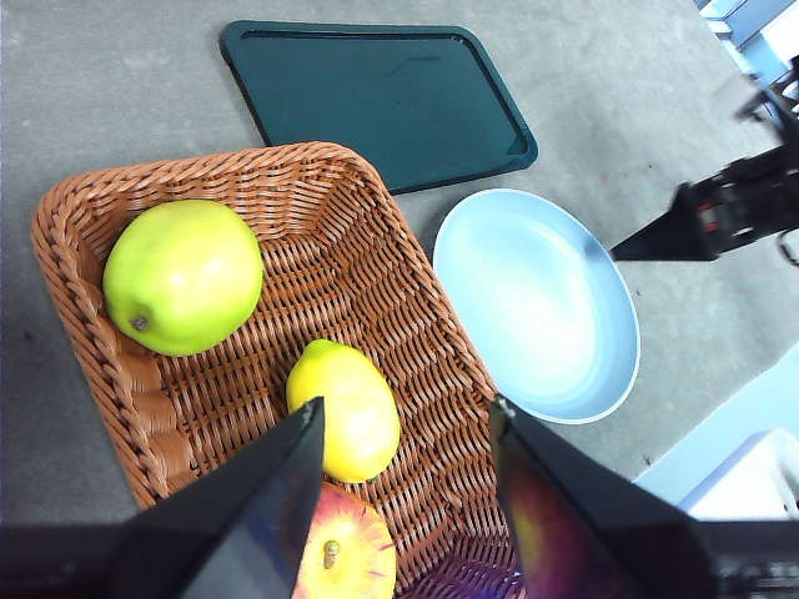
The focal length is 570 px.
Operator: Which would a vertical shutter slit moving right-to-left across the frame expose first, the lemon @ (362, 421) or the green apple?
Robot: the lemon
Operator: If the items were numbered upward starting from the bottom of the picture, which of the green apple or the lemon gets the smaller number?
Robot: the lemon
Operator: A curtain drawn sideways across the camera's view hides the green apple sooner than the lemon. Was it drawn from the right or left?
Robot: left
